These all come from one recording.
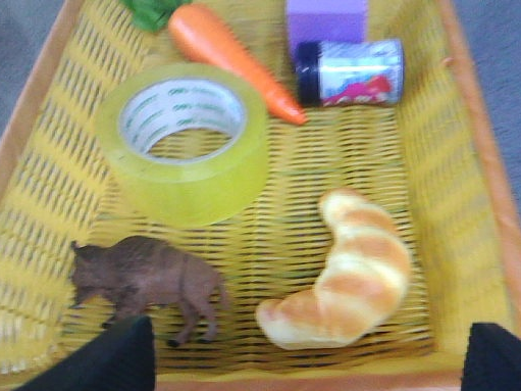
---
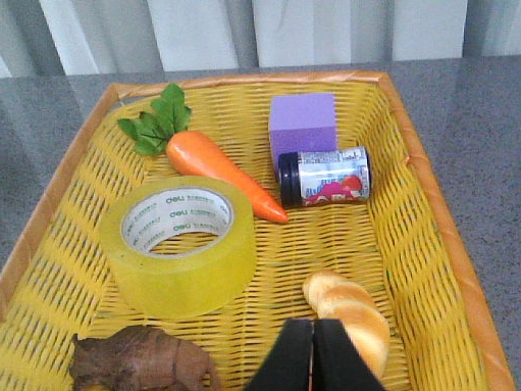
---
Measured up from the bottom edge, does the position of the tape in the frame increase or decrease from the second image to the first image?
Increase
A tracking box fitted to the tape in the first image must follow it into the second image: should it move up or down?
Down
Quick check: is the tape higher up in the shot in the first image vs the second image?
Yes
